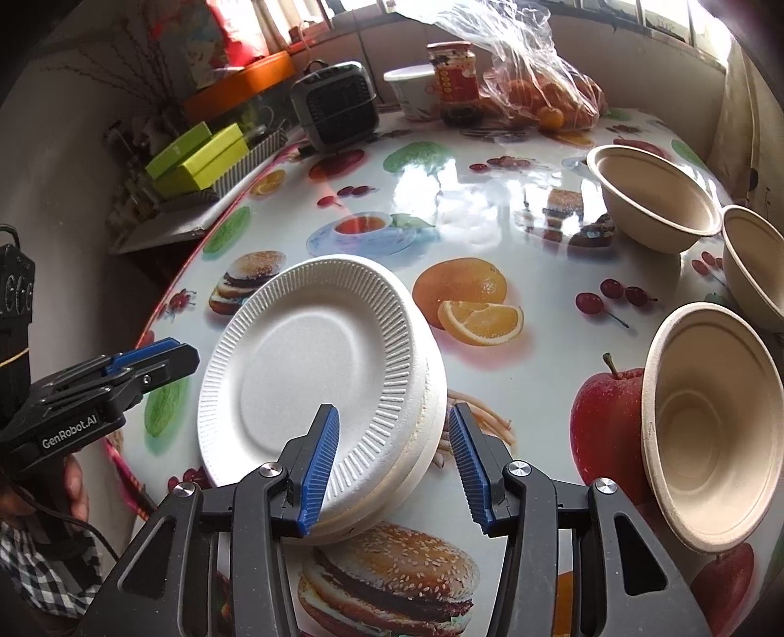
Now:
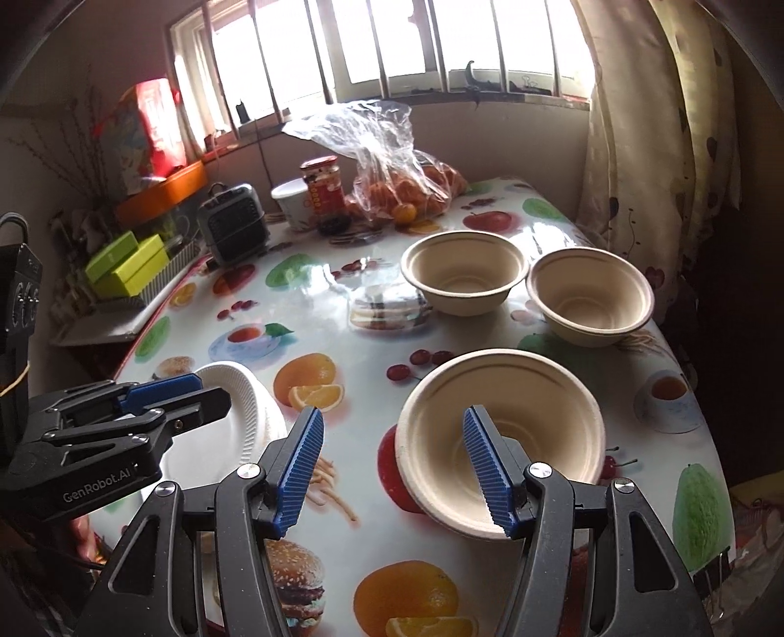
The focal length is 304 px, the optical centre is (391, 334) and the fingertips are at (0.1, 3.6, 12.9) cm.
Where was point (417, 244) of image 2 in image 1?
[599, 149]
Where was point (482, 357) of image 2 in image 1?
[708, 312]
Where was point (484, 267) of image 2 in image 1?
[663, 199]
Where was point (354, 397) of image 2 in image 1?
[535, 327]
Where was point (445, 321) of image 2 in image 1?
[630, 250]
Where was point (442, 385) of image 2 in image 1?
[671, 339]
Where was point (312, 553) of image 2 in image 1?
[466, 555]
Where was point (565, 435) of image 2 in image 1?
[750, 428]
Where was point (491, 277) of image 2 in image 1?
[670, 213]
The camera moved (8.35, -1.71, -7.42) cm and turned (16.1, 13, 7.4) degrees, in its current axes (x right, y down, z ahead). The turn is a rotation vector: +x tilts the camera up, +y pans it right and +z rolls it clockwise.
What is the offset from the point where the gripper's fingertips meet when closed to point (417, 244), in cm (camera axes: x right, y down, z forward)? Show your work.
Match in image 1: (599, 149)
Lens distortion: too large to triangulate
Estimated depth ≈ 32.9 cm
Right of the camera ≈ 3.0 cm
Down from the camera ≈ -10.1 cm
From the fingertips = (right, down, depth) − fingertips = (3.0, -10.1, 32.9) − (0.1, 3.6, 12.9) = (2.9, -13.7, 20.0) cm
Between the fingers? no
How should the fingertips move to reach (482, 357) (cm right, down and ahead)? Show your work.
Match in image 1: (708, 312)
Lens distortion: too large to triangulate
Estimated depth ≈ 21.0 cm
Right of the camera ≈ 6.5 cm
Down from the camera ≈ 1.6 cm
From the fingertips = (right, down, depth) − fingertips = (6.5, 1.6, 21.0) − (0.1, 3.6, 12.9) = (6.4, -2.0, 8.1) cm
Between the fingers? no
